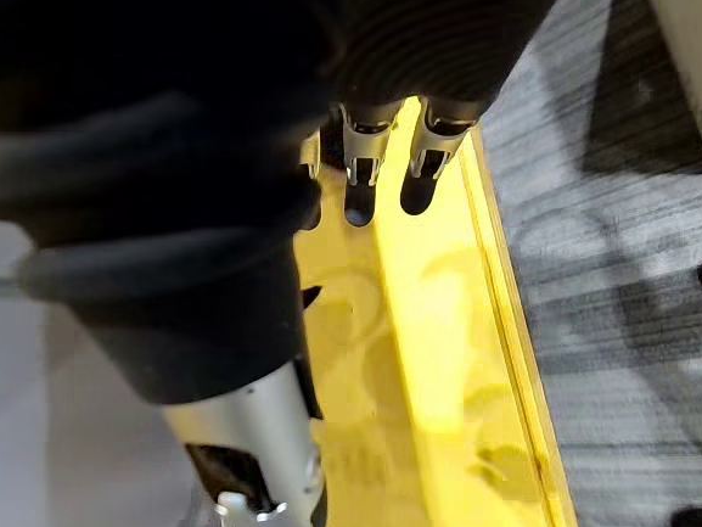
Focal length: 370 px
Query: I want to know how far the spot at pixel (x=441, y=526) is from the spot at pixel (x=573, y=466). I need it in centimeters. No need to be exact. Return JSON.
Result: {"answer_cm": 26}
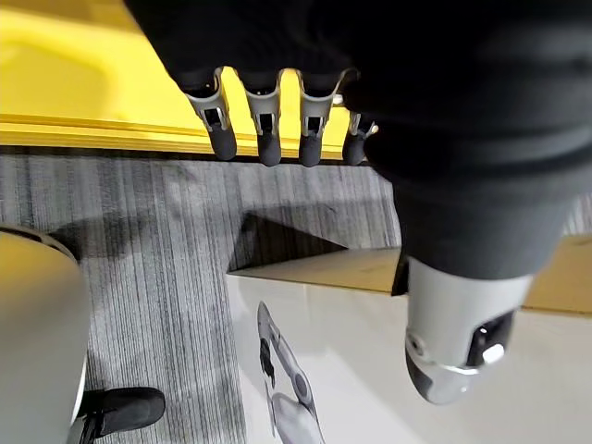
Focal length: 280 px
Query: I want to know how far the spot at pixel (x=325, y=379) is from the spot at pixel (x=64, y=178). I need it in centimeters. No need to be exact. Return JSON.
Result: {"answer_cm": 55}
